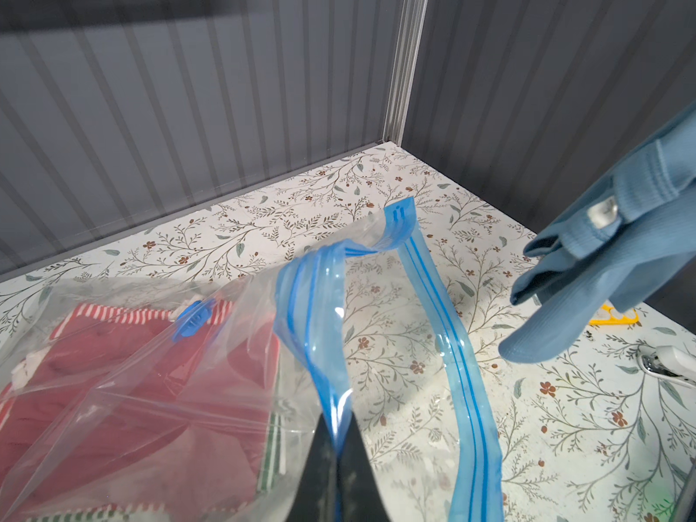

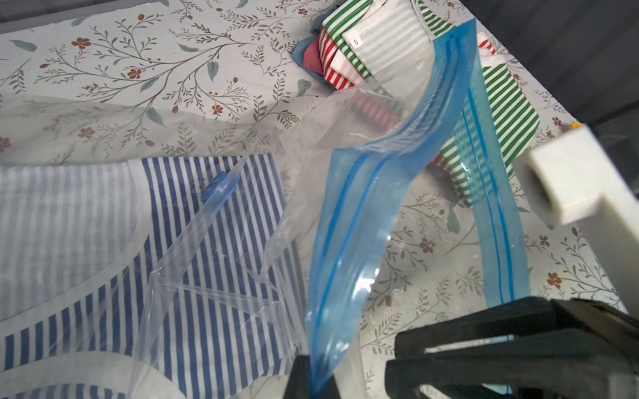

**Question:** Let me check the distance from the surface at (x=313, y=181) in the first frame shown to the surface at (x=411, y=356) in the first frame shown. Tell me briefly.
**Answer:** Somewhere around 40.4 centimeters.

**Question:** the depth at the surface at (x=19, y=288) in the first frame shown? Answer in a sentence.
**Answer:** The camera is 41.9 centimeters from the surface at (x=19, y=288) in the first frame shown.

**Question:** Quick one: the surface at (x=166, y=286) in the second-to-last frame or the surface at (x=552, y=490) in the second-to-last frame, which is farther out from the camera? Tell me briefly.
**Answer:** The surface at (x=166, y=286) in the second-to-last frame.

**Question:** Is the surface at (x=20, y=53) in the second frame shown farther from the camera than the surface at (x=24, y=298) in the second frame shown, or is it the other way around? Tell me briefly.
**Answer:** the surface at (x=20, y=53) in the second frame shown

